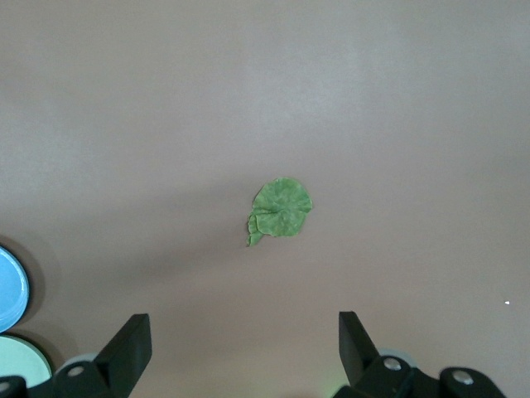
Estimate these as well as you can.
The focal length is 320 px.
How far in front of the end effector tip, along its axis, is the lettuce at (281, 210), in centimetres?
Moving straight along its axis, the tool tip reaches the level of the lettuce at (281, 210) after 43.7 cm.

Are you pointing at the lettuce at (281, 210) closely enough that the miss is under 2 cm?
No.

